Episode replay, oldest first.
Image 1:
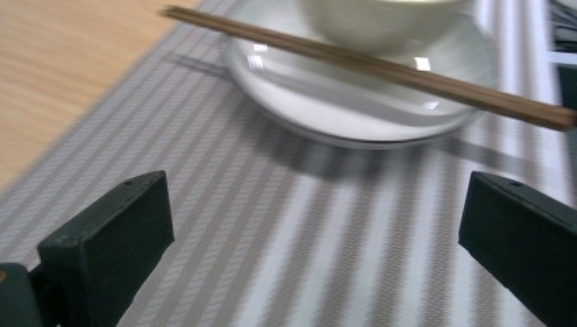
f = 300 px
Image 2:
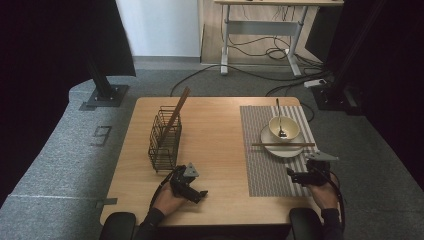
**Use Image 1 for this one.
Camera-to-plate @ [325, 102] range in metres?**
0.195 m

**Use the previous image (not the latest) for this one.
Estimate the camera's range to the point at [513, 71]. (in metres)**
0.227 m

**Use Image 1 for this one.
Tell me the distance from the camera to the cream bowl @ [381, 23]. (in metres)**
0.156 m

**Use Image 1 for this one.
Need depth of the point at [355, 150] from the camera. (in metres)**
0.184 m

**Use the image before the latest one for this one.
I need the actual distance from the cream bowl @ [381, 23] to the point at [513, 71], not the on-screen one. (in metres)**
0.144 m

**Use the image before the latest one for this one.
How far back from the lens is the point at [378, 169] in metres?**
0.176 m

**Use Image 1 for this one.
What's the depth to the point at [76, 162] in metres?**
0.175 m

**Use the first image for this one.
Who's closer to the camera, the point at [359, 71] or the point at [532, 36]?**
the point at [359, 71]

